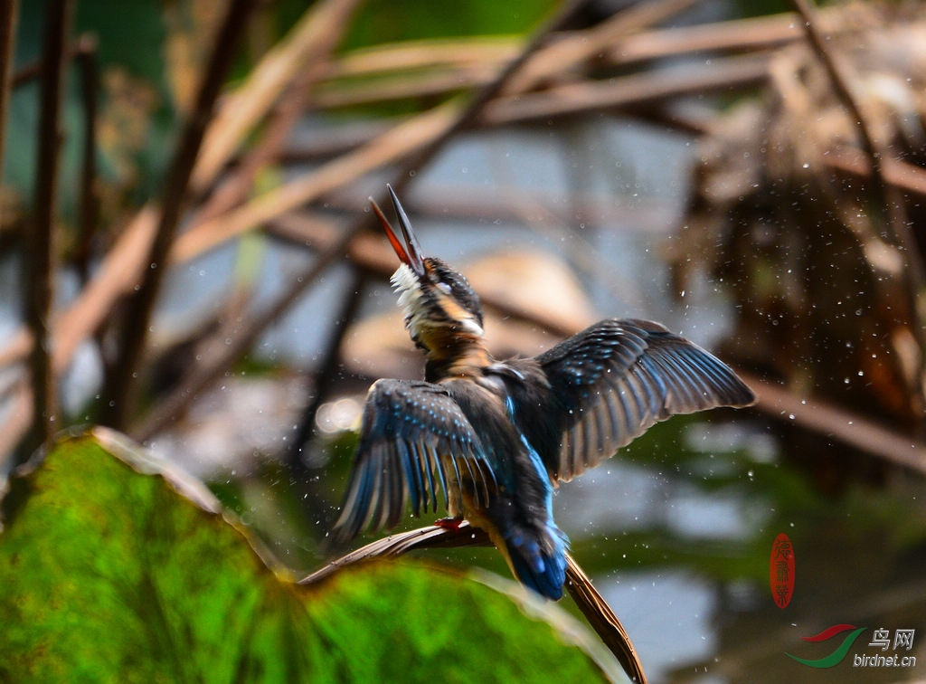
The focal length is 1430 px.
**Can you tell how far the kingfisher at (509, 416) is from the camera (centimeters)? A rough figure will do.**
It's roughly 55 cm from the lens.

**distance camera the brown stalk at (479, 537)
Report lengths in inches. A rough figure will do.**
It's roughly 22 in from the lens.

